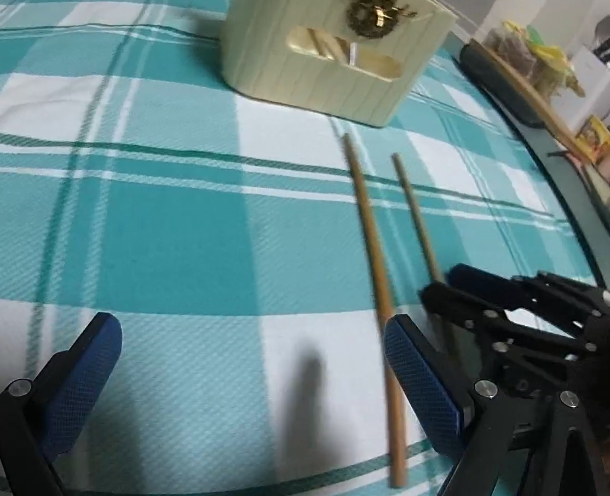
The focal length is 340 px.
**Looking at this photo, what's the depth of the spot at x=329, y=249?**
18.4 cm or so.

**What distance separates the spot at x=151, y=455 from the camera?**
Maybe 9.8 cm.

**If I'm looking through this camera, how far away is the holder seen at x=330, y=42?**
Estimated at 20.4 cm.

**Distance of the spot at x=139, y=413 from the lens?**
It's about 10.4 cm away.

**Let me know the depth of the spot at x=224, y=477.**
Estimated at 10.5 cm.

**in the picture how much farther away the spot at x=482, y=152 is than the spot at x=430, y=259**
Estimated 15.8 cm.

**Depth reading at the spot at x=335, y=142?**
Estimated at 24.2 cm.

